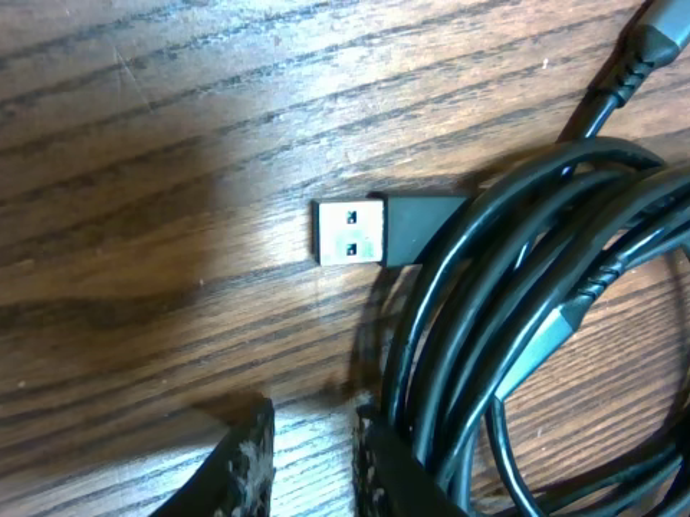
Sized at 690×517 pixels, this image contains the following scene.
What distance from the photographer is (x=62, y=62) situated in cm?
6.8

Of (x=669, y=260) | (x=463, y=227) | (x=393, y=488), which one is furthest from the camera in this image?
(x=669, y=260)

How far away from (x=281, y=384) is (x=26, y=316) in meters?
0.05

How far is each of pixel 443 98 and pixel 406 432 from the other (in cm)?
6.6

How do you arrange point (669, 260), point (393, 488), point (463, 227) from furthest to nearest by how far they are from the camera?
point (669, 260), point (463, 227), point (393, 488)

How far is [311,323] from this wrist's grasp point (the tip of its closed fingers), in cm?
2.1

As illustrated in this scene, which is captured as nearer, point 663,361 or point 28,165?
point 28,165

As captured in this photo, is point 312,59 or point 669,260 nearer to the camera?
point 312,59

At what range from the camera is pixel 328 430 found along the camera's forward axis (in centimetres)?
10.4

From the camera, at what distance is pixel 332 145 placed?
87 mm

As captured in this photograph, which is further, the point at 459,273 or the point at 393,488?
the point at 459,273

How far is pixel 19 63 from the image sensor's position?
0.07 m

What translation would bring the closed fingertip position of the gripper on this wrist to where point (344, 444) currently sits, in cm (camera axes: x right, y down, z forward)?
(0.6, 0.9, 1.2)

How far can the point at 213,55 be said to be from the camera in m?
0.07

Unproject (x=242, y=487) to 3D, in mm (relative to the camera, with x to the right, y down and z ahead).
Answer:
(-16, 36, 72)

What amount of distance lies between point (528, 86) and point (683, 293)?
0.280 ft

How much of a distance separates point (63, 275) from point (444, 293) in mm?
74

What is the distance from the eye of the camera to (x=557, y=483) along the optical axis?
0.466 ft

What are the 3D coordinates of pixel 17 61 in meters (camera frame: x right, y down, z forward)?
(-0.048, -0.029, 0.065)

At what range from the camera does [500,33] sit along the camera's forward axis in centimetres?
9.5

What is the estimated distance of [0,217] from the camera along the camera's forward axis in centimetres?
7.0

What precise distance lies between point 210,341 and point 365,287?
3.3 cm

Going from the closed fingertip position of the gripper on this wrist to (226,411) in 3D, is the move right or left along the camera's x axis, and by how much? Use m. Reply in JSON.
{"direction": "left", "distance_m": 0.018}

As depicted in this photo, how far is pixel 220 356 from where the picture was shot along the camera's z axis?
0.09 metres

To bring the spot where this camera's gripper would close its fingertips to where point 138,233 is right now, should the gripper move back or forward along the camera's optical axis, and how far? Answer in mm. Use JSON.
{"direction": "back", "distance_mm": 17}

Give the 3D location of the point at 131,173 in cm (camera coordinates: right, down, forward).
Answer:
(-3.5, -1.4, 7.5)

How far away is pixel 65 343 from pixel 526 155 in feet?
0.33
